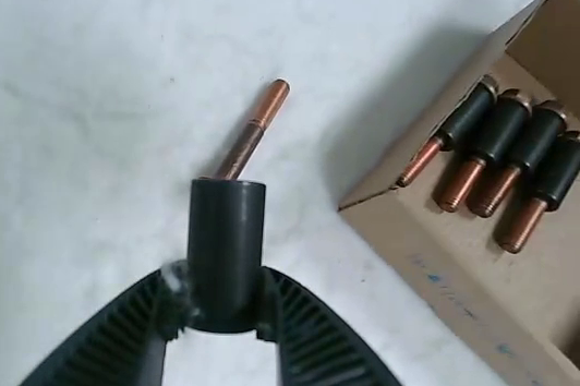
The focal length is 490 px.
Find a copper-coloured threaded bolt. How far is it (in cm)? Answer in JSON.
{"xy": [512, 242], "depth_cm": 23.0}
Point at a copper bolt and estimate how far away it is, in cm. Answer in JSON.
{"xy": [246, 142], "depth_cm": 22.2}
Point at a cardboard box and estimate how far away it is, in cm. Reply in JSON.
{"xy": [510, 305], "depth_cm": 18.4}
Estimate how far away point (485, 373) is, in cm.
22.8
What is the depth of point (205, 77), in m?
0.23
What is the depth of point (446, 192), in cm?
23.2
